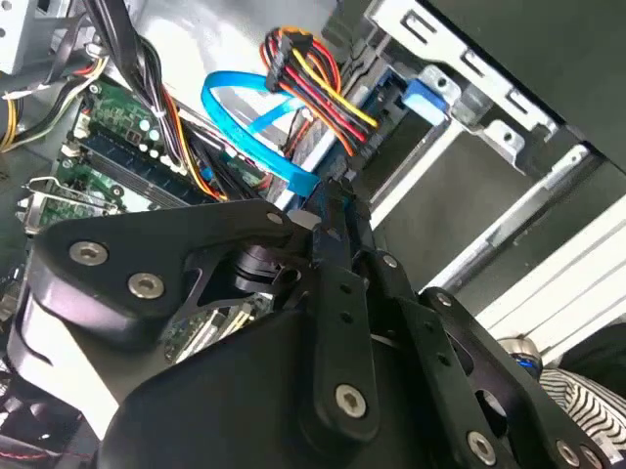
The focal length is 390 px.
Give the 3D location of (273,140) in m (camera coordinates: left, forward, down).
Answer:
(0.031, 0.316, -0.075)

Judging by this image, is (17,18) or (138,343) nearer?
(138,343)

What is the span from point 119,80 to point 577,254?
447 millimetres

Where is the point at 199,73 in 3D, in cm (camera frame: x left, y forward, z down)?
(9.0, 31.0, -12.8)

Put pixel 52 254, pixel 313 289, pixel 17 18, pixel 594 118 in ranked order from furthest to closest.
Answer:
1. pixel 17 18
2. pixel 594 118
3. pixel 313 289
4. pixel 52 254

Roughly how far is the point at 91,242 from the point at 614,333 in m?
0.82

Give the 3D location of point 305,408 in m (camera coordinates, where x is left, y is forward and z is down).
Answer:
(0.001, 0.062, 0.028)

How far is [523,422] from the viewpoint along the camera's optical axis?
0.09 metres

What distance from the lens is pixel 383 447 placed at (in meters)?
0.07

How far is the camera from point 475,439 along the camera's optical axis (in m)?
0.07

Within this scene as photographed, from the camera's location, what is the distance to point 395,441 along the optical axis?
68 mm

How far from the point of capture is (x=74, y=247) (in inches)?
2.72

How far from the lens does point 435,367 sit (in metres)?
0.08

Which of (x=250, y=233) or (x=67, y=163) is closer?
(x=250, y=233)

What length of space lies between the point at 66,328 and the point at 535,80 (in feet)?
0.55

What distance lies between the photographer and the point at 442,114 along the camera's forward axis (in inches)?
6.56

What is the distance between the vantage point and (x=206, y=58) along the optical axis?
0.996 feet

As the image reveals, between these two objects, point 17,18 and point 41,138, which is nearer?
point 17,18

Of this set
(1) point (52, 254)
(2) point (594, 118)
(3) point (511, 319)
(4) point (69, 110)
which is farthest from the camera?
(3) point (511, 319)

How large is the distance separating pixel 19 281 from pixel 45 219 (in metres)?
0.08

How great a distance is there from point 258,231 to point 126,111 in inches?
10.15

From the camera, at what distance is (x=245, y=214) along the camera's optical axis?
0.11 m

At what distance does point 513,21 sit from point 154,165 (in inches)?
10.85
